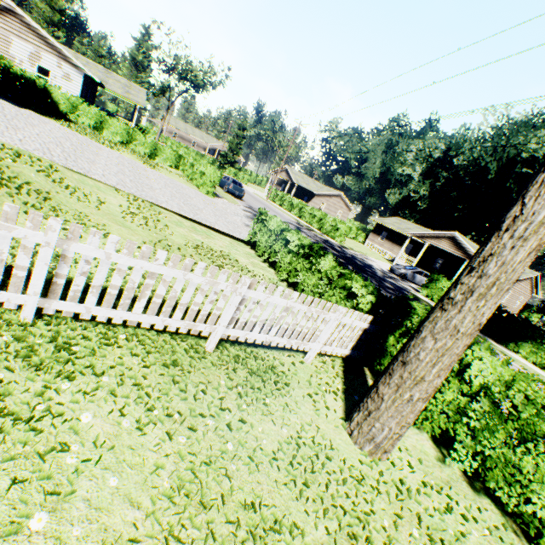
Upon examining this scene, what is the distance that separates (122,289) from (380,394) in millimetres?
4687

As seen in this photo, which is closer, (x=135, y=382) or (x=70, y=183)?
(x=135, y=382)

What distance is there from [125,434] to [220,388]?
1.39m

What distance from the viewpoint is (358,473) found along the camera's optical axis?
3980 mm

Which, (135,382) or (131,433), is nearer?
(131,433)

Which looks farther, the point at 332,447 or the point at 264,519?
the point at 332,447

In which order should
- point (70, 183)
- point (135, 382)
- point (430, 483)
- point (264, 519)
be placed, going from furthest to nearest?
point (70, 183) → point (430, 483) → point (135, 382) → point (264, 519)

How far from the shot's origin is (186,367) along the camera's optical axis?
13.3ft

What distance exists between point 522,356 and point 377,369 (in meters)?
17.2

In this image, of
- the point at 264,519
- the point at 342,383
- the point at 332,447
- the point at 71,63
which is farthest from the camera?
the point at 71,63

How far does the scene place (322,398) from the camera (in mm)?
5164

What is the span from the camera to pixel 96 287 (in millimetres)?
3459

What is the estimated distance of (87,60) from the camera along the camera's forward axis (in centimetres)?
3372

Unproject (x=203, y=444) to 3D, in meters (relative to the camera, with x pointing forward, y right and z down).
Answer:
(3.18, -0.80, 2.00)

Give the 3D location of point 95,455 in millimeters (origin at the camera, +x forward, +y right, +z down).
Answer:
(2479, -1607, 1661)

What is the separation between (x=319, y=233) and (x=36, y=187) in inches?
1098

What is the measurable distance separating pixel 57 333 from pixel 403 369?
15.4ft

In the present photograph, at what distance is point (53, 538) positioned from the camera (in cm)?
191

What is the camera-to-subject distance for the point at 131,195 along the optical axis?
1048 cm

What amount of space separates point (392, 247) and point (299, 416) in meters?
42.9

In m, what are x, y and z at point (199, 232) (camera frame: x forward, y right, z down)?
(11.24, -3.00, -1.67)

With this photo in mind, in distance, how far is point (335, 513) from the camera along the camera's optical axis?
327 cm

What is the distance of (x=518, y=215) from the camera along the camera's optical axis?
138 inches
